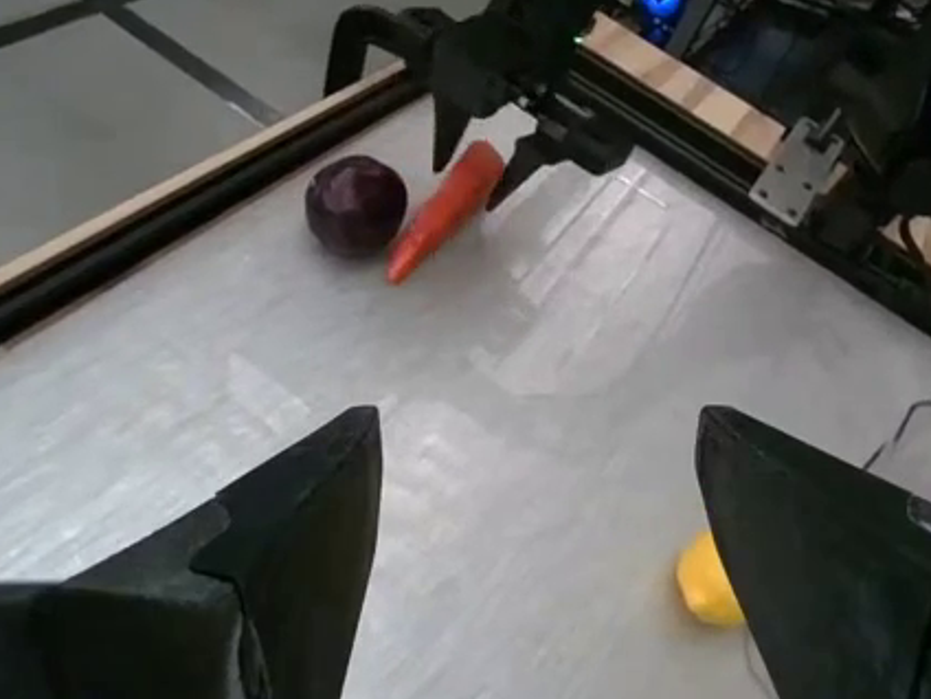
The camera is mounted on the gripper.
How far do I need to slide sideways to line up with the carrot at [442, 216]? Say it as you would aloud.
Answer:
left: three centimetres
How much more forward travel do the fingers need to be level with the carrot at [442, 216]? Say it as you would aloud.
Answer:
forty centimetres
